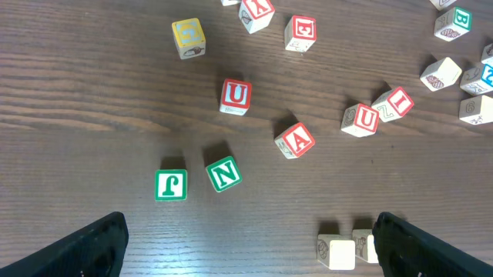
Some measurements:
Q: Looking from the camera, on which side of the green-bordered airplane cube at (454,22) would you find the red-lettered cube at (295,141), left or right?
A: left
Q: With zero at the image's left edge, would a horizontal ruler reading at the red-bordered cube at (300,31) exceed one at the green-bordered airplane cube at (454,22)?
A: no
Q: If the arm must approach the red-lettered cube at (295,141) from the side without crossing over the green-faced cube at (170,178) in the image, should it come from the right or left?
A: right
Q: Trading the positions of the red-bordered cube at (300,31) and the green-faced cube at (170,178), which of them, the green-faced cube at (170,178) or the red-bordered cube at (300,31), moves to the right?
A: the green-faced cube
